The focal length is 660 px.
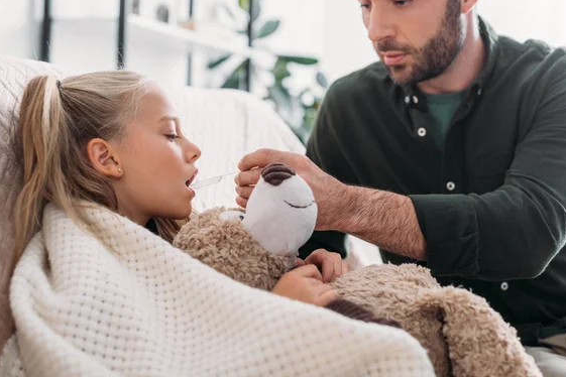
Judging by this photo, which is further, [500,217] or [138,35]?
[138,35]

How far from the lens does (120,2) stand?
6.62ft

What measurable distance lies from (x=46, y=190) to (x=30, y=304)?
24 cm

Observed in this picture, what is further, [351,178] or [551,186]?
[351,178]

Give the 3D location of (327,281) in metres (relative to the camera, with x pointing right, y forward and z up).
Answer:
(0.06, 0.95, -0.13)

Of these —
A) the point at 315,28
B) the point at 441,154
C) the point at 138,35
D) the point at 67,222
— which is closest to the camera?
the point at 67,222

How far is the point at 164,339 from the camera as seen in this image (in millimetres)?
786

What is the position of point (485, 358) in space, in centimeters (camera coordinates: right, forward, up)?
(23, 74, -19)

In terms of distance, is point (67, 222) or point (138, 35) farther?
point (138, 35)

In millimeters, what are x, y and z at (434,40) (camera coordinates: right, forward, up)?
(367, 1601, 358)

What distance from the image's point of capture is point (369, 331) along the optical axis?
2.27ft

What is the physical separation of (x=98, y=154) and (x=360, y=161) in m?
0.76

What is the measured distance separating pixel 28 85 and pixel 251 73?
6.53ft

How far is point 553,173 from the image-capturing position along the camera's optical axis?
1292 millimetres

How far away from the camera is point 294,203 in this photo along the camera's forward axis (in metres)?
0.84

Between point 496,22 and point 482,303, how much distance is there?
239cm

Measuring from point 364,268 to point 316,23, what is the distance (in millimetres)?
3161

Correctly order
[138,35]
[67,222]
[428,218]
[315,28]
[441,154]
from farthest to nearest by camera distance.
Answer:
1. [315,28]
2. [138,35]
3. [441,154]
4. [428,218]
5. [67,222]

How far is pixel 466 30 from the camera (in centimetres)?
164

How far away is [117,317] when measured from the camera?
776 mm

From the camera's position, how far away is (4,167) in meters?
1.00

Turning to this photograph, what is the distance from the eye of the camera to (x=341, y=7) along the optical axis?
11.9ft

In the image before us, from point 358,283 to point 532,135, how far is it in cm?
71
